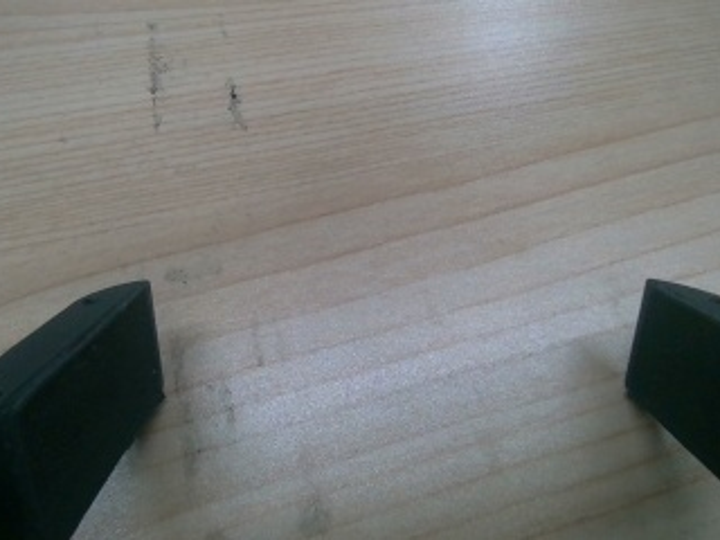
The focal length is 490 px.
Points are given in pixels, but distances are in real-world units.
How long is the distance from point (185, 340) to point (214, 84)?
73mm

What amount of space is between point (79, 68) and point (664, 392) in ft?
0.521

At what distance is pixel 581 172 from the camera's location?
0.404 feet

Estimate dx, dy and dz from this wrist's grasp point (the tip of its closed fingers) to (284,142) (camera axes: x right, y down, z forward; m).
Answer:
(-0.025, -0.040, 0.011)

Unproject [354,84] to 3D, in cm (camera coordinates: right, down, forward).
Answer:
(-0.2, -5.1, 13.4)

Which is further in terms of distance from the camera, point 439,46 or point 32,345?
point 439,46

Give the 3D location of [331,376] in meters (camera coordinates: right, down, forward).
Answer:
(-0.006, 0.022, 0.099)

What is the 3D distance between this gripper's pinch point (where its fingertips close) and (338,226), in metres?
0.021

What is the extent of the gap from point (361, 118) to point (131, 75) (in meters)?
0.066

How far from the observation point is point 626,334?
0.105 meters

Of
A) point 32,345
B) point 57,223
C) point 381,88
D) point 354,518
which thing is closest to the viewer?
point 32,345

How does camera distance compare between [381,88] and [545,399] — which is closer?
[545,399]

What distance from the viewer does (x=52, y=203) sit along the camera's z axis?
0.115m

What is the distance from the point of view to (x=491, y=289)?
10.9cm

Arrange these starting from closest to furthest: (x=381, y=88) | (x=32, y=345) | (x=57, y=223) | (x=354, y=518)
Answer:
(x=32, y=345)
(x=354, y=518)
(x=57, y=223)
(x=381, y=88)

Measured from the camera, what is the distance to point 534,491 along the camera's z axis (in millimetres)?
91

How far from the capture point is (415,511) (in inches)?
3.50

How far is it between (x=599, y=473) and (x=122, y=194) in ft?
0.393

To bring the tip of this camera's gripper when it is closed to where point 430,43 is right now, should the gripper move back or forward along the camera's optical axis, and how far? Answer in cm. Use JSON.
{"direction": "forward", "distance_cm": 2.8}

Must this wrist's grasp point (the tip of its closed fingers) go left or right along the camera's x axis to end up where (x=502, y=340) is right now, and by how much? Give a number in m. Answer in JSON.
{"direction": "right", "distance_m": 0.024}

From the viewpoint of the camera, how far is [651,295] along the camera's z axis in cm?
7.9

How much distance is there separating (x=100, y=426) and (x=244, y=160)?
0.074m

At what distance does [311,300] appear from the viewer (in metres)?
0.106

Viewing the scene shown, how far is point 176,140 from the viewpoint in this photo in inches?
4.89

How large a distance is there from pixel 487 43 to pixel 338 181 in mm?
65

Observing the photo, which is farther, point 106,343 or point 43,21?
point 43,21

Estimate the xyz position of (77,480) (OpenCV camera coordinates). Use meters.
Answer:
(-0.038, 0.028, 0.063)
